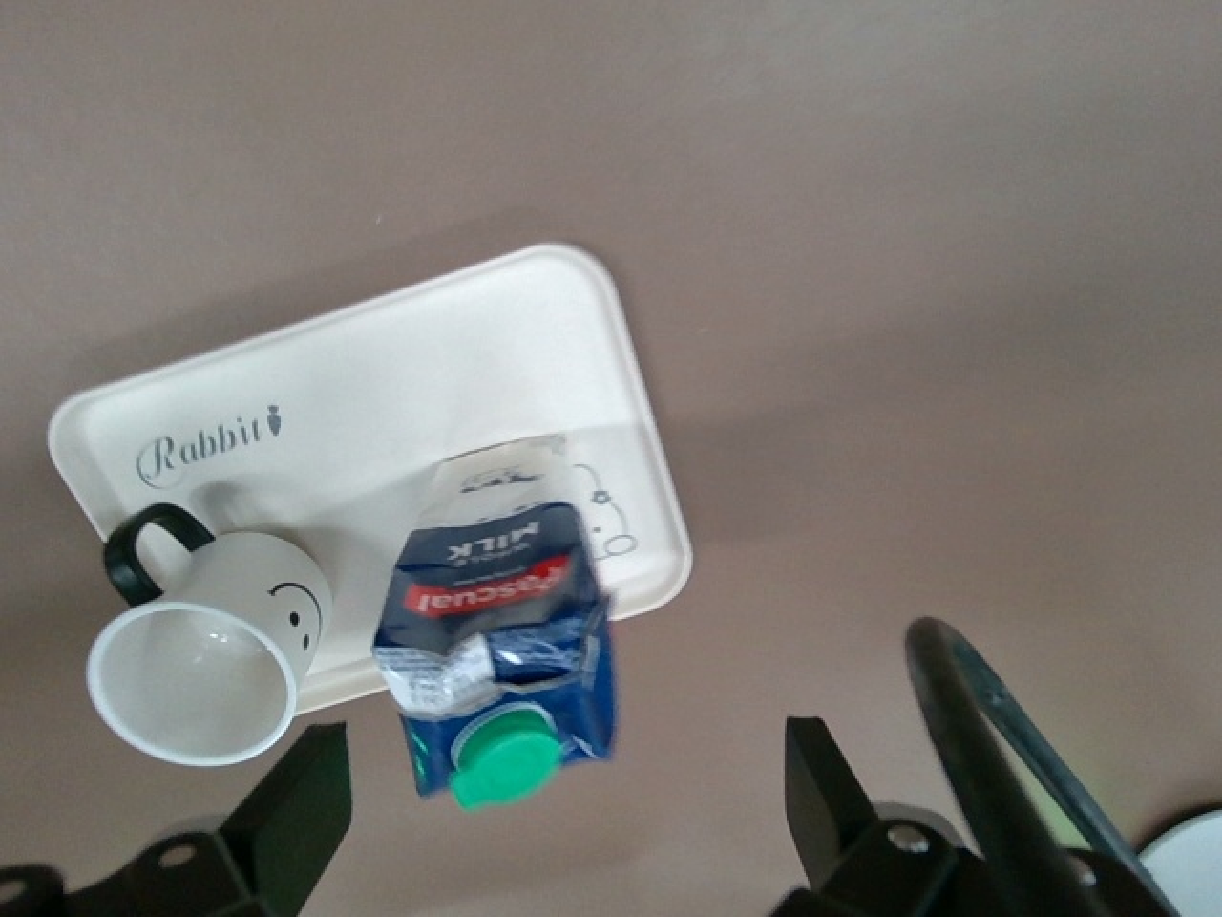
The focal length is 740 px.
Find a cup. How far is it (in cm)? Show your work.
Location: (197, 673)
Edges: (162, 759), (231, 534)
Size in pixels = sqrt((231 - 162)**2 + (759 - 534)**2) = 235 px
Actual size ~ 11.5 cm
Depth = focal length * actual size / size in pixels = 740 * 11.5 / 235 = 36.2 cm
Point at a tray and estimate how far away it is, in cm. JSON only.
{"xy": [308, 430], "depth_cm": 39.6}
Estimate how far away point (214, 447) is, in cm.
39.7
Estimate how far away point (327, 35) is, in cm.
33.1
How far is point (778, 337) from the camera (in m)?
0.399
